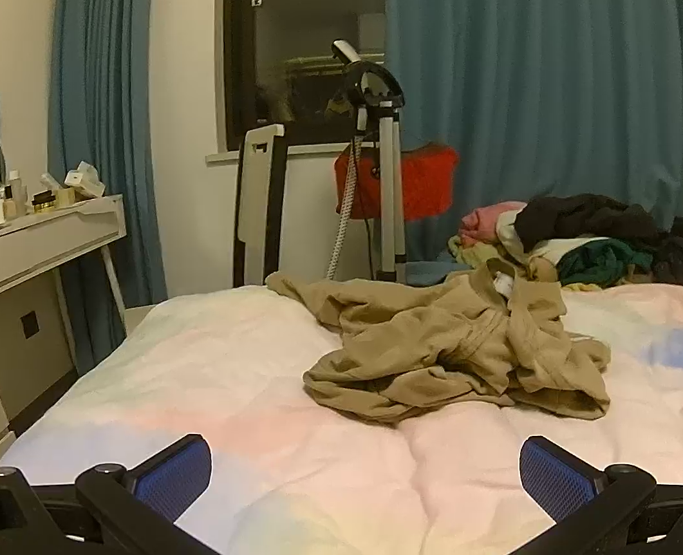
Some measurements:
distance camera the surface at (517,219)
Approx. 1249 millimetres.
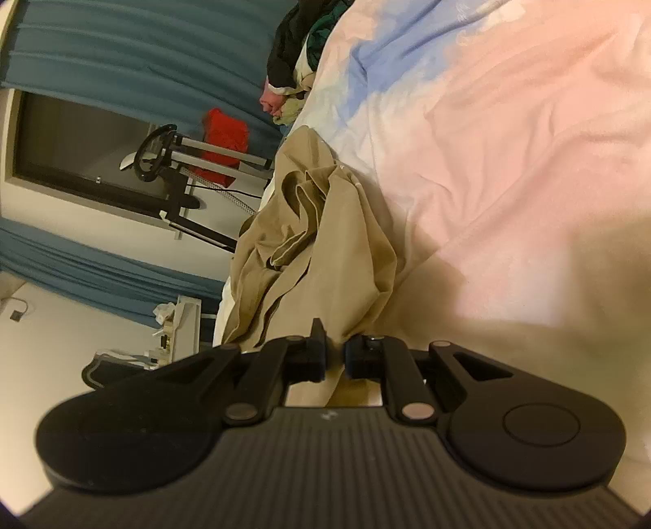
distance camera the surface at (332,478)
Approx. 40 millimetres.
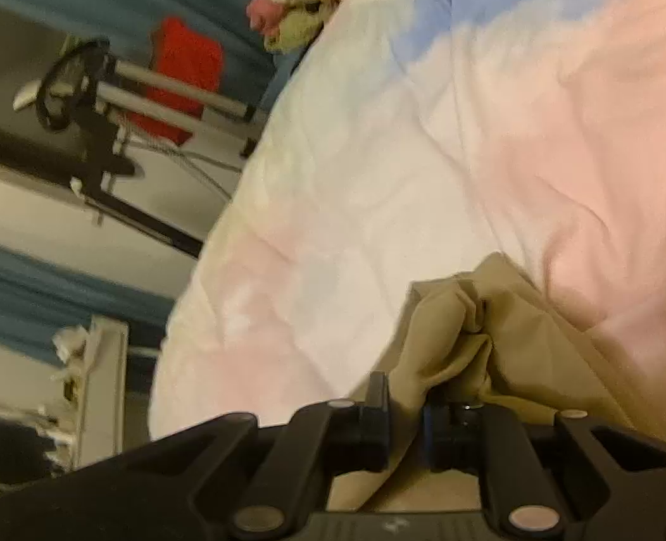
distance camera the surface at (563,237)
Approx. 182 millimetres.
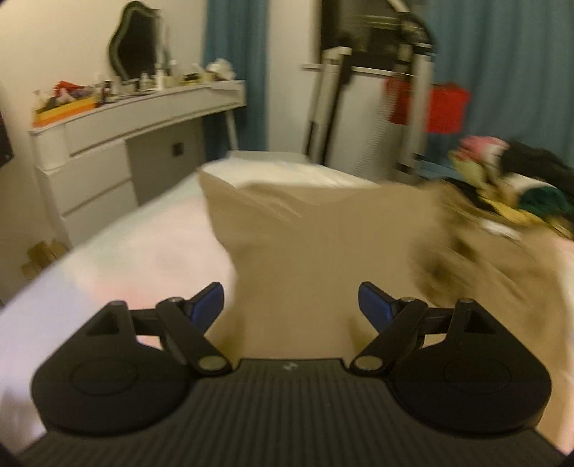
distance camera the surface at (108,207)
Approx. 913 millimetres.
